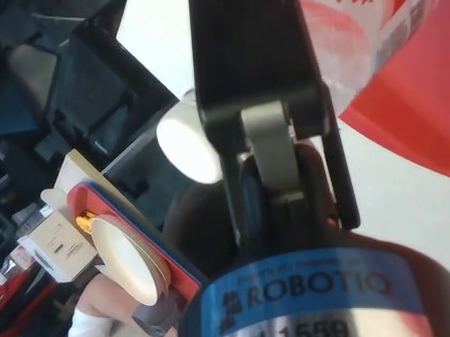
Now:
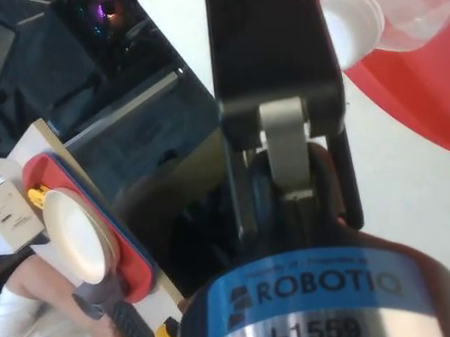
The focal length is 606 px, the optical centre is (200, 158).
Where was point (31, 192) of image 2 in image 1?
[79, 220]
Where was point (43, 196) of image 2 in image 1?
[89, 223]
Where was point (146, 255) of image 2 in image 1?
[195, 274]
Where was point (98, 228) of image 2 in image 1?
[143, 252]
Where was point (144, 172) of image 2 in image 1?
hidden
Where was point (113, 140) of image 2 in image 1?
hidden
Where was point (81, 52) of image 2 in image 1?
[110, 73]
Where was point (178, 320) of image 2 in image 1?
hidden
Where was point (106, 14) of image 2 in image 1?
hidden
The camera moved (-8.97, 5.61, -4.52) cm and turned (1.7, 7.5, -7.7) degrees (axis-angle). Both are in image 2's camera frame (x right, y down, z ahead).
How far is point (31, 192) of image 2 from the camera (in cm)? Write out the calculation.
In image 1: (79, 220)
Lens distortion: small
With the camera's turn undone = (79, 220) rotated by (-1.7, -7.5, 7.7) degrees = (-15, 218)
Disparity in x = -15 - 31 = -46 px
Pixels from centre = -15 - 200 = -215 px
Depth = (focal length * move right - pixels from centre * move ahead) / disparity = (606 * (-8.97) - (-215) * (-4.52)) / (-46) = (-5435.82 - 971.8) / (-46) = -6407.62 / (-46) = 139.3 cm
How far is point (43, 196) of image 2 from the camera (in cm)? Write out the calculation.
In image 1: (89, 223)
Lens distortion: small
With the camera's turn undone = (89, 223) rotated by (-1.7, -7.5, 7.7) degrees = (-5, 222)
Disparity in x = -5 - 43 = -48 px
Pixels from centre = -5 - 200 = -205 px
Depth = (focal length * move right - pixels from centre * move ahead) / disparity = (606 * (-8.97) - (-205) * (-4.52)) / (-48) = (-5435.82 - 926.6) / (-48) = -6362.42 / (-48) = 132.6 cm
